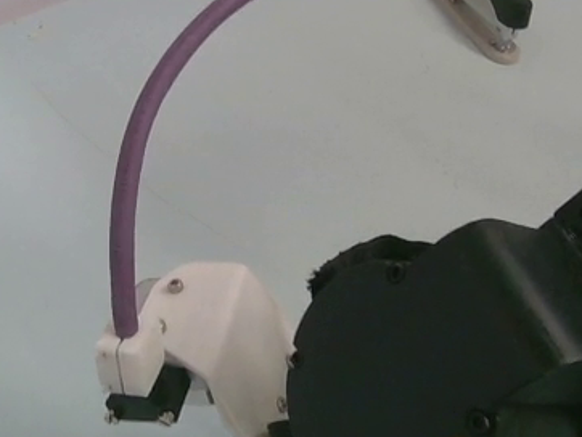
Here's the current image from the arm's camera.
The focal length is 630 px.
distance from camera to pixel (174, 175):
0.44 m
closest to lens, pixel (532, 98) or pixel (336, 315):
pixel (336, 315)
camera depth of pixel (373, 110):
0.50 m
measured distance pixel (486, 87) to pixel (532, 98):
0.04 m
